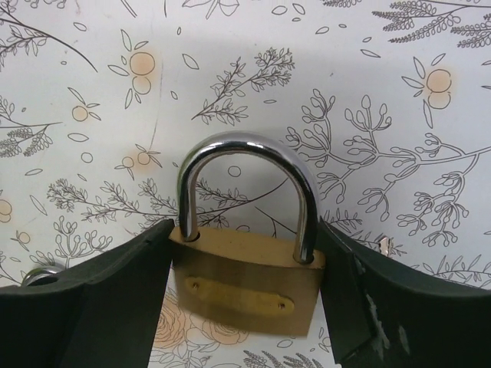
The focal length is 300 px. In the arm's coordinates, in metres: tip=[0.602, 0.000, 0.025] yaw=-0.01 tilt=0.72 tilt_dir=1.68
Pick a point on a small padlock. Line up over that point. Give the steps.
Small padlock: at (241, 280)
Going straight down, the gripper lands at: (243, 226)
Error right in the image ≈ 0.003 m
Error up in the image ≈ -0.014 m
Image right, in the arm's axes = (cos(yaw), sin(yaw)) = (cos(-0.01), sin(-0.01)) = (1.000, -0.010)
Image up, in the arm's axes = (-sin(yaw), cos(yaw)) = (0.010, 1.000)
Move = error right × image right + error up × image up = 0.003 × (1.000, -0.010) + (-0.014) × (0.010, 1.000) = (0.003, -0.014) m
New position = tip + move = (0.602, 0.000) + (0.003, -0.014) = (0.605, -0.014) m
Length of the move = √(0.003² + (-0.014)²) = 0.014 m
Lined up already (within 0.02 m)? 0.014 < 0.02, so yes
